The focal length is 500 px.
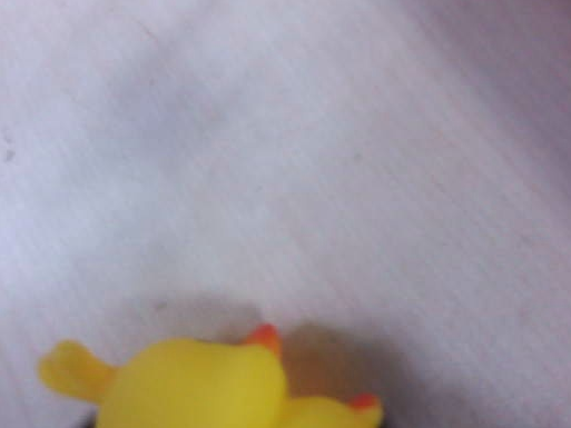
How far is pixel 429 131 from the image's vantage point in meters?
0.11

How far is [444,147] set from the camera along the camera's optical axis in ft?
0.36

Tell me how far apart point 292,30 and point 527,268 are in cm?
7.4

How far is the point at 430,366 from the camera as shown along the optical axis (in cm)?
10.7

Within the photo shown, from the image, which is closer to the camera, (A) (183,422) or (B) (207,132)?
(A) (183,422)

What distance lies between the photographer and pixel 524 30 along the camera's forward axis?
0.11 m

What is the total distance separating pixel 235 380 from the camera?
0.09 m

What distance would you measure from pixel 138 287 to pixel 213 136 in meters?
0.04

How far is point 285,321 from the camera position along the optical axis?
113 mm

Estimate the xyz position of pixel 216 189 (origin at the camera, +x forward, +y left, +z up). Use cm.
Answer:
(11.9, 1.6, 0.6)

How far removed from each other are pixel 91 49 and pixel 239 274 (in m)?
0.07

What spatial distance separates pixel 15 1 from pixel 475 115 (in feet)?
0.39

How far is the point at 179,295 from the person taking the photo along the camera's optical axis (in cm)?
11.8

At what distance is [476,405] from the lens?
10.5 cm

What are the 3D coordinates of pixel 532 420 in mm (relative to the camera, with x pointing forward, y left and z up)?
(103, -50, -42)

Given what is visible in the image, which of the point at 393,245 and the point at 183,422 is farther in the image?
the point at 393,245

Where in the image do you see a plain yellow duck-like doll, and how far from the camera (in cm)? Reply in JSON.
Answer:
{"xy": [218, 420], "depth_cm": 8.1}

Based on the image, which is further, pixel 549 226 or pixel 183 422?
pixel 549 226
